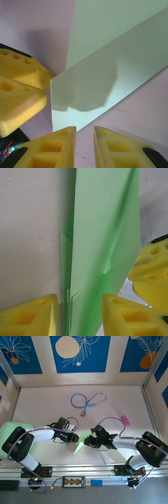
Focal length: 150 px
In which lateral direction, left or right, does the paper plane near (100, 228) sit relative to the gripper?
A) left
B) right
B
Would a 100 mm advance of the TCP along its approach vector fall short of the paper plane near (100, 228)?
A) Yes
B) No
B
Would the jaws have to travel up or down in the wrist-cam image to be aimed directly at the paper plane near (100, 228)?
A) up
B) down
A
